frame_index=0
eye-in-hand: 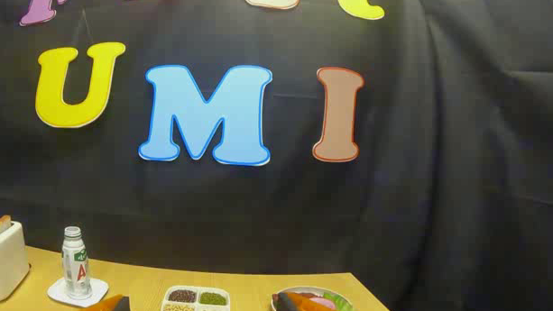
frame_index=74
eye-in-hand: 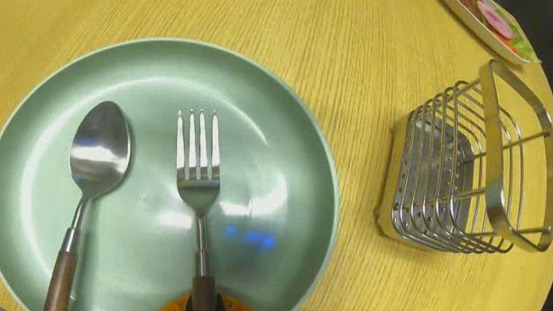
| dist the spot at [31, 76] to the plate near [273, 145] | 202 mm |
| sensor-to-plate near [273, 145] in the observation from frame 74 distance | 177 mm |
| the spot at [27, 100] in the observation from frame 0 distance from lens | 678 mm |
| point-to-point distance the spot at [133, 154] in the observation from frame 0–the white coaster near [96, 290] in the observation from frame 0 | 429 mm |
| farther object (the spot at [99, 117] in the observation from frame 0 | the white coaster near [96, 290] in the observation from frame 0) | the spot at [99, 117] in the observation from frame 0 |
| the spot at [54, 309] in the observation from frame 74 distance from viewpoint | 93 mm |
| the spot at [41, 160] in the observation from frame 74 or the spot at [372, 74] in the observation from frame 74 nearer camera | the spot at [41, 160] in the observation from frame 74 |
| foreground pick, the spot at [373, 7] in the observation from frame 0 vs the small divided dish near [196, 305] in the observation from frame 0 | the small divided dish near [196, 305] in the observation from frame 0 |
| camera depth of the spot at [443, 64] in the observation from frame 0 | 880 mm |
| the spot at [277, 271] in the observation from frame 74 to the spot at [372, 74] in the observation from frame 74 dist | 183 mm |
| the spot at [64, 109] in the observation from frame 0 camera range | 705 mm |
